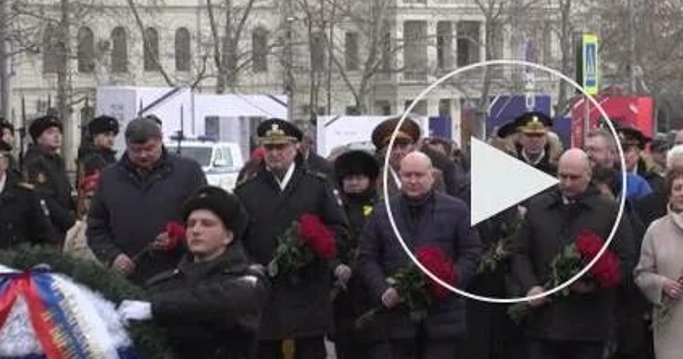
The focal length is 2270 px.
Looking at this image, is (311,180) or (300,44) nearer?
(311,180)

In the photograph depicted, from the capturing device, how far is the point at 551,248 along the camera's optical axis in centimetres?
1270

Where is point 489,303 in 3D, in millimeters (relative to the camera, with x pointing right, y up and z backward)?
(891, -746, -13651)

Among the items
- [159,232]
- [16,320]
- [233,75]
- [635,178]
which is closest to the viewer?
[16,320]

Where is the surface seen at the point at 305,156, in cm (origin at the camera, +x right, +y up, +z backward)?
(-24, 16, -1529)

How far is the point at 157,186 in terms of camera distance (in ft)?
41.5

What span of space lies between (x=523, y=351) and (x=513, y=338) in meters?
0.11

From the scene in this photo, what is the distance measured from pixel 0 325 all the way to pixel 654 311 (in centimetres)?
588

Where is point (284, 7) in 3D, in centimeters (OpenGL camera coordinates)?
(-195, 587, -7766)

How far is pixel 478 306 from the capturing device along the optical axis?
13749 mm

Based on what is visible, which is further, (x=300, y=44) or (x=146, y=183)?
(x=300, y=44)

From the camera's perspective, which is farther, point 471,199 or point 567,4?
point 567,4

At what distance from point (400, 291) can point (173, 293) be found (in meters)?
5.35

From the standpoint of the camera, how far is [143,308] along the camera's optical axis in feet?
24.0

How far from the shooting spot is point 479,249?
13.1 metres

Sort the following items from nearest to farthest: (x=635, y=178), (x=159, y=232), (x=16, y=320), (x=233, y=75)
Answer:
(x=16, y=320) < (x=159, y=232) < (x=635, y=178) < (x=233, y=75)

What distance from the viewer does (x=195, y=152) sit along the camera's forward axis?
43.8 m

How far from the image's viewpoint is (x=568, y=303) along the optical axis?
40.8 feet

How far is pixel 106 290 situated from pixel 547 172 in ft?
24.8

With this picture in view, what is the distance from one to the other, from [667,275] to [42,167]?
18.6 ft

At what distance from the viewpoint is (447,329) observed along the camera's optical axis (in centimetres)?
1280

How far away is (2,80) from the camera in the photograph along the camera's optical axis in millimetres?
41421

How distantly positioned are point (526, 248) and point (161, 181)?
2.09 m
